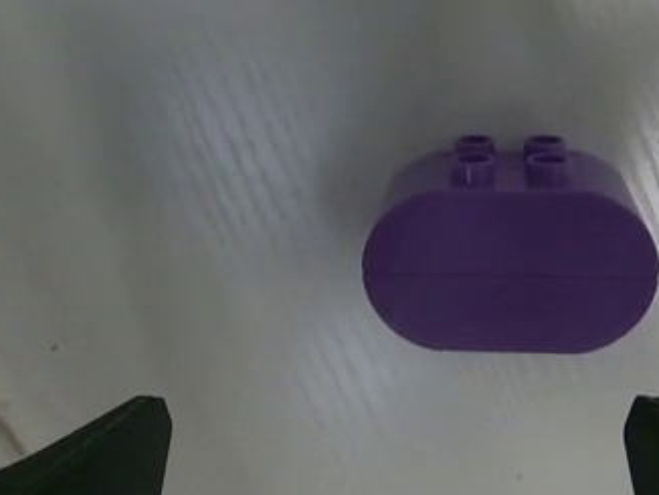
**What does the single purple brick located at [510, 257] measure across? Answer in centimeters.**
5.9 centimeters

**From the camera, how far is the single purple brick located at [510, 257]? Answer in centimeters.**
16.2 centimeters

